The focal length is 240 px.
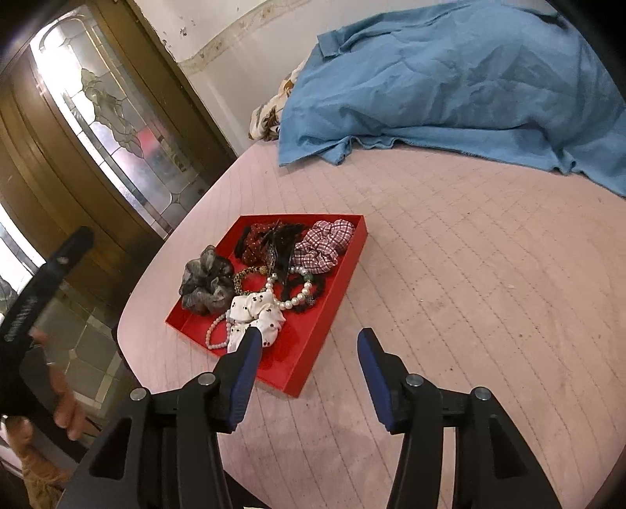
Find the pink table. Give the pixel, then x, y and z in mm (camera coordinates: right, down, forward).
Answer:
[470, 293], at (178, 24, 222)

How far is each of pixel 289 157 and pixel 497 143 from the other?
48.6 centimetres

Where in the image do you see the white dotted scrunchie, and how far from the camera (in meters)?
(256, 313), 0.269 meters

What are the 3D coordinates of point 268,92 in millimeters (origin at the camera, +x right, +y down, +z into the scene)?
(-178, -796, 848)

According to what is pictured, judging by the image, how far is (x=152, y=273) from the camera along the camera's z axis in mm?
555

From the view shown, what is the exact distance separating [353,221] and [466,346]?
0.698 ft

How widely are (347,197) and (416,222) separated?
141 millimetres

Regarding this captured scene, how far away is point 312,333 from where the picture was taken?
22.8cm

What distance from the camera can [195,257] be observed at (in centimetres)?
48.2

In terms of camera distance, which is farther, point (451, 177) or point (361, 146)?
point (361, 146)

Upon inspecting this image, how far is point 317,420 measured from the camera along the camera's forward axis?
0.201m

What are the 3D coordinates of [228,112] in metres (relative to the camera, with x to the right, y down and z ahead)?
(-0.422, -0.828, 1.009)

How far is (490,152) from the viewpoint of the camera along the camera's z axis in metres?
0.333

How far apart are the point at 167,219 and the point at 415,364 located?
1.089 metres

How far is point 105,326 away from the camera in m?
0.734

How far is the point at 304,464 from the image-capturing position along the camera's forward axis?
0.175 metres

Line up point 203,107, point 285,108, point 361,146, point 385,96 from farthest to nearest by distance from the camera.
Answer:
point 203,107 → point 285,108 → point 361,146 → point 385,96

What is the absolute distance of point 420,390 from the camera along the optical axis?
2.62 inches

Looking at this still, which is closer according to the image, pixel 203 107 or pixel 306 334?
pixel 306 334
